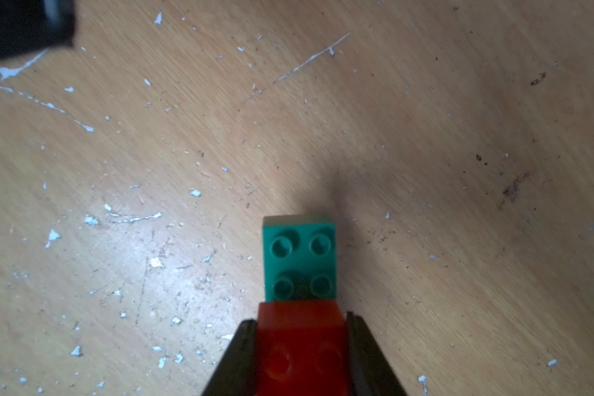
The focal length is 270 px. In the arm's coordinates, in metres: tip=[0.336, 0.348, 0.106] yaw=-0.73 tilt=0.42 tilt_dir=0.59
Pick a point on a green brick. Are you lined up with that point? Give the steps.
Green brick: at (298, 258)
Where the gripper would land: (292, 334)
Gap right in the image ~ 0.004 m
Gap up in the image ~ 0.021 m
Image right, in the arm's axes = (cos(yaw), sin(yaw)) = (cos(-0.73), sin(-0.73)) = (0.745, -0.667)
Image up, in the arm's axes = (-sin(yaw), cos(yaw)) = (0.667, 0.745)
Move = gap right * image right + gap up * image up = 0.004 * (0.745, -0.667) + 0.021 * (0.667, 0.745) = (0.017, 0.013) m
Target = tip + move = (0.336, 0.348) + (0.017, 0.013) = (0.353, 0.361) m
Distance to move = sqrt(0.017**2 + 0.013**2) = 0.021 m
Lined up (within 0.02 m)? 0.021 >= 0.02, so no
